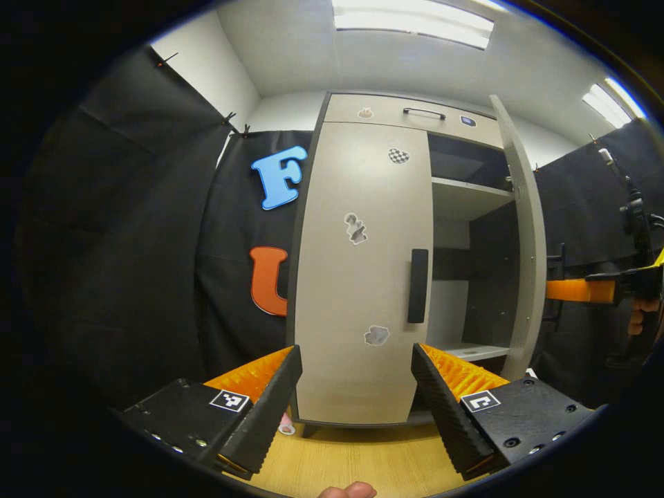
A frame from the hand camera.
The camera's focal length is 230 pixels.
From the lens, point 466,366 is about 9.0 cm away.
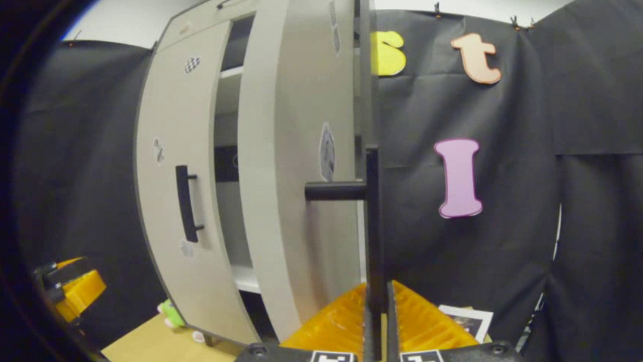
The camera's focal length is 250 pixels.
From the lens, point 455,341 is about 6.2 cm away.
